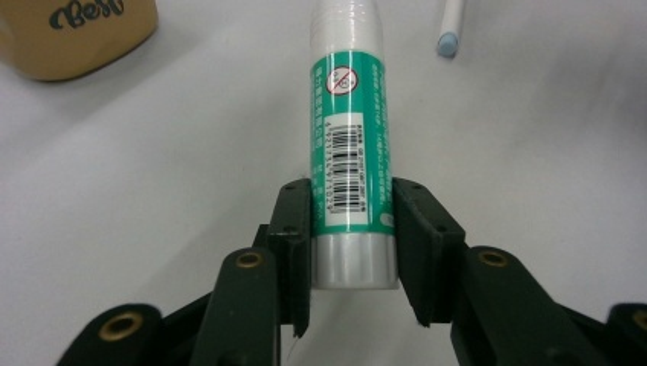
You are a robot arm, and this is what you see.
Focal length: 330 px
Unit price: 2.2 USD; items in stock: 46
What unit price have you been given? 2.2 USD
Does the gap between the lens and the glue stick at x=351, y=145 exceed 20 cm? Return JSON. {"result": false}
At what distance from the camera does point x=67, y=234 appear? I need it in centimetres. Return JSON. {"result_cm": 13.2}
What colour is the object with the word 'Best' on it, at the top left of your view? Tan brown
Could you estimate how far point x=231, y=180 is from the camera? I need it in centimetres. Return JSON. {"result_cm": 15.2}
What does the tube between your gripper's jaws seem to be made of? Plastic
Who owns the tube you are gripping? I can't tell who owns it from the photo.
